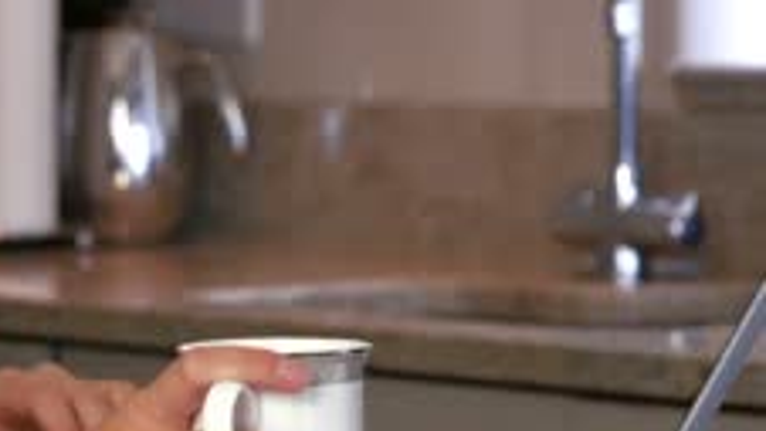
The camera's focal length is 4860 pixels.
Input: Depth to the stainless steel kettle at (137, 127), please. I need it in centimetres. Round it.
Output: 411 centimetres
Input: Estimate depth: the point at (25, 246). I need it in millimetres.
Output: 4107 millimetres
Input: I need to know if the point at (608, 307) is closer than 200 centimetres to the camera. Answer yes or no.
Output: no
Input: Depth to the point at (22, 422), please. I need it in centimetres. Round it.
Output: 231 centimetres
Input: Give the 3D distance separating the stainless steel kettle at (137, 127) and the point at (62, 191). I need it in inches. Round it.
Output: 4 inches
